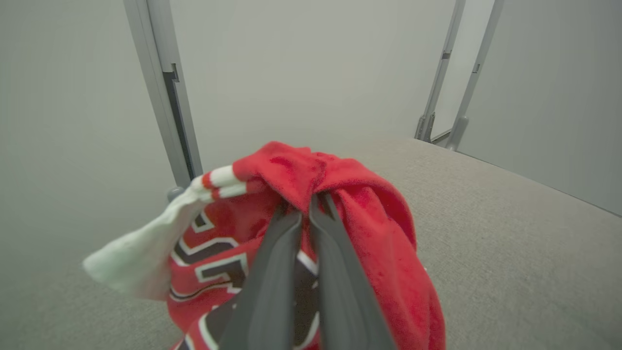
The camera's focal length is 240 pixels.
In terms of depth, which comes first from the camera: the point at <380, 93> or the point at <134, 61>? point at <134, 61>
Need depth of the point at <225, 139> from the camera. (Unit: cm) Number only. 54.8
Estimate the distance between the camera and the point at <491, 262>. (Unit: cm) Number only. 23.5
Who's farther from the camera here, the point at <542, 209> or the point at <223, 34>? point at <223, 34>
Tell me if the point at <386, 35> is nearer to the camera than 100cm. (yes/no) Yes
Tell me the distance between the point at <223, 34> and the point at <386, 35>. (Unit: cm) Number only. 50.3
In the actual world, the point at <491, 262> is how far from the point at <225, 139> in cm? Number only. 51.9
